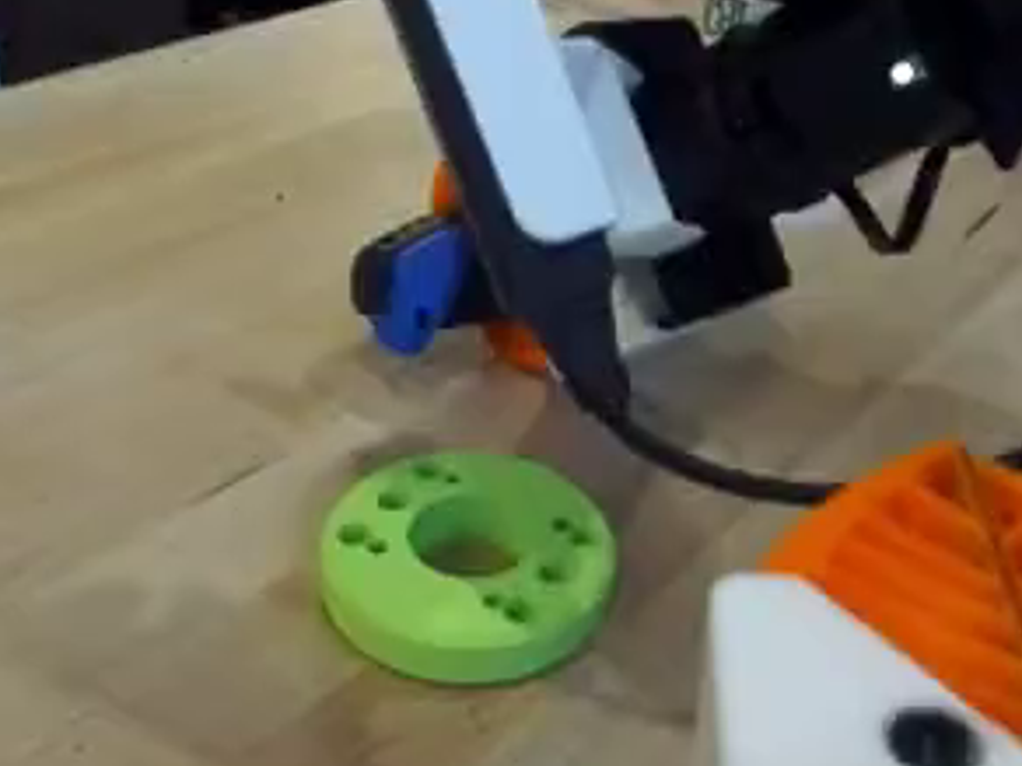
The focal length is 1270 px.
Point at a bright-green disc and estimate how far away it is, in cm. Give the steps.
Location: (467, 557)
Edge pixels: (320, 568), (614, 568)
Span in pixels = 614 − 320 = 294 px
True span ≈ 8.6 cm
Distance = focal length × true span / span in pixels = 1270 × 8.6 / 294 = 37.1 cm
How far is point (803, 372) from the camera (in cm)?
52.3
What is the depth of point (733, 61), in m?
0.384
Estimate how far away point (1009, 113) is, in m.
0.368
